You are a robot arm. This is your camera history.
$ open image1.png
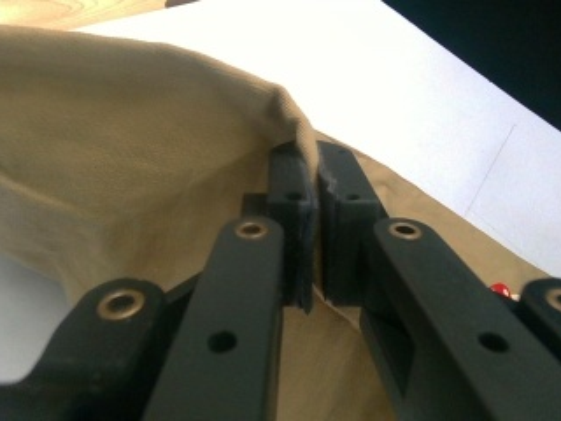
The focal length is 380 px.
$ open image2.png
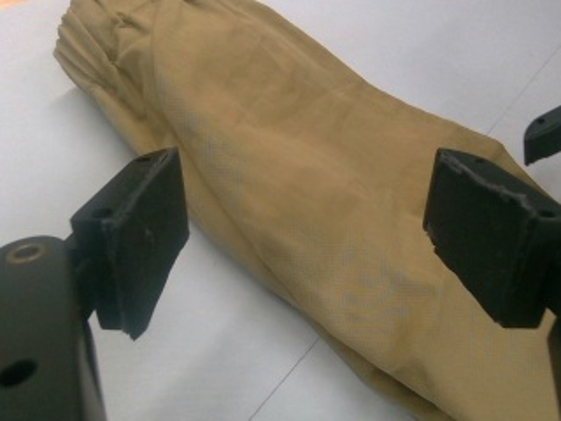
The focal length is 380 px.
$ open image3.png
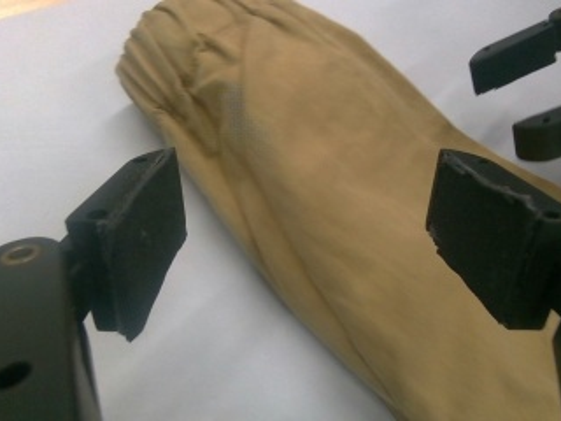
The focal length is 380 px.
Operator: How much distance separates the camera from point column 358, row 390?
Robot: 15.4 centimeters
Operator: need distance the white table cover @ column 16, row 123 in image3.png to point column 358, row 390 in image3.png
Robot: 20.3 centimeters
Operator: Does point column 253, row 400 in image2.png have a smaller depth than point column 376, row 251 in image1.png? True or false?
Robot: false
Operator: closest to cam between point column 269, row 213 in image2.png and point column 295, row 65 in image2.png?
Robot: point column 269, row 213 in image2.png
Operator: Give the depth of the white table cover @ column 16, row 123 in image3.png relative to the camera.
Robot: 18.8 centimeters
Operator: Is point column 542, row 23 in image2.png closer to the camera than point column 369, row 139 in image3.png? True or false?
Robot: false
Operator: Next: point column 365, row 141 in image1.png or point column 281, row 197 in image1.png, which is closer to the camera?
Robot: point column 281, row 197 in image1.png
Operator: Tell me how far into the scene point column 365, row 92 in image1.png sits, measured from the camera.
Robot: 35.3 centimeters
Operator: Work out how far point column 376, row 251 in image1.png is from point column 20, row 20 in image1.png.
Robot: 34.0 centimeters
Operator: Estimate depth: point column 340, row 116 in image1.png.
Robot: 31.9 centimeters
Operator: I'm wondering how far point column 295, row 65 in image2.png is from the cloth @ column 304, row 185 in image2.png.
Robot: 8.0 centimeters
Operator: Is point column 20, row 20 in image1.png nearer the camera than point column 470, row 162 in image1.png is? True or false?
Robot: true
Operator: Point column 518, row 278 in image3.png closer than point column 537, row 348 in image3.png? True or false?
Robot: true
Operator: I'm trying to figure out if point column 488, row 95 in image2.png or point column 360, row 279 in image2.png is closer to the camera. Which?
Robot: point column 360, row 279 in image2.png
